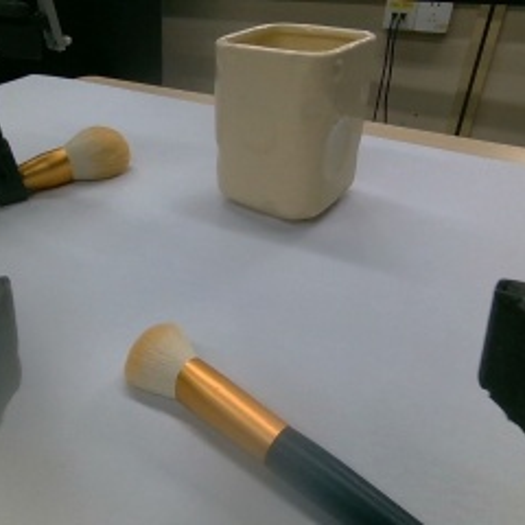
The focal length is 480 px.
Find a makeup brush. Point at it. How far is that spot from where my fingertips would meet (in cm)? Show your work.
Where the fingertips would meet: pixel (242, 289), depth ≈ 11.2 cm
Makeup brush: pixel (95, 156), depth ≈ 37.7 cm
Forward = object depth - fingertip depth = 37.7 - 11.2 = 26.5 cm
Right of the fingertips ≈ -9.6 cm
Down from the fingertips ≈ -9.0 cm
Distance = √(forward² + right² + down²) = √(26.5² + (-9.6)² + (-9.0)²) = 29.6 cm
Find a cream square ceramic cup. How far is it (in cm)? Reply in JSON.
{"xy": [292, 66], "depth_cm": 26.0}
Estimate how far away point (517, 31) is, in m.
1.205
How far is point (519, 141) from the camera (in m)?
1.322
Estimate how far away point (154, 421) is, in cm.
19.5
